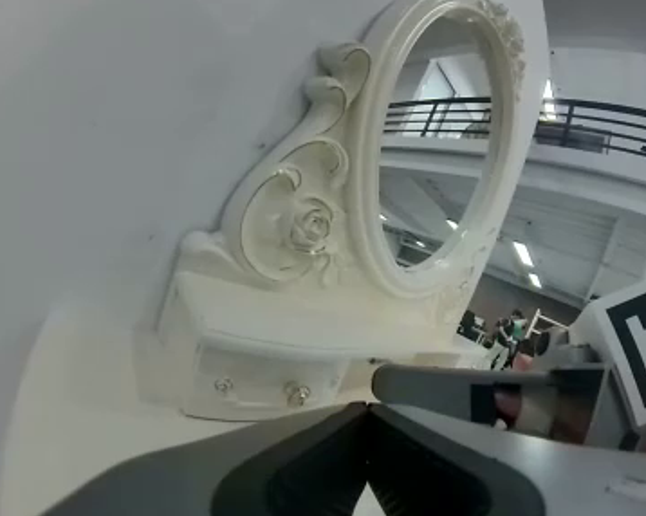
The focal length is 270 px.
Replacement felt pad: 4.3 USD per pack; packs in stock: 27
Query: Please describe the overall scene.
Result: A gripper is positioned in front of an ornate, cream-white piece of vanity furniture beside a pale wall. Behind it is a large indoor space with bright ceiling lights and an upper level. Some people and equipment appear in the background on the right.
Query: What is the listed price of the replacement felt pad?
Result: The listed price is 4.3 USD per pack.
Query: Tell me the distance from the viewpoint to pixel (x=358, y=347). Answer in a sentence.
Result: In camera coordinates, pixel (x=358, y=347) has a depth of 0.27 m.
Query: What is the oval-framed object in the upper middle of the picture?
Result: A mirror frame on a vanity.
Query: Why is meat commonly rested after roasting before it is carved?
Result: Resting allows the juices to settle within the meat, so less liquid is lost when it is carved.
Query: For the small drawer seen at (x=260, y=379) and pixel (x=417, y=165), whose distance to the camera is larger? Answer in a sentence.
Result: In terms of distance to the camera, between the small drawer seen at (x=260, y=379) and pixel (x=417, y=165) the larger belongs to pixel (x=417, y=165).
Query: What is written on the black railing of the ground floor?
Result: The railing is on the upper level, and no writing is visible on it.
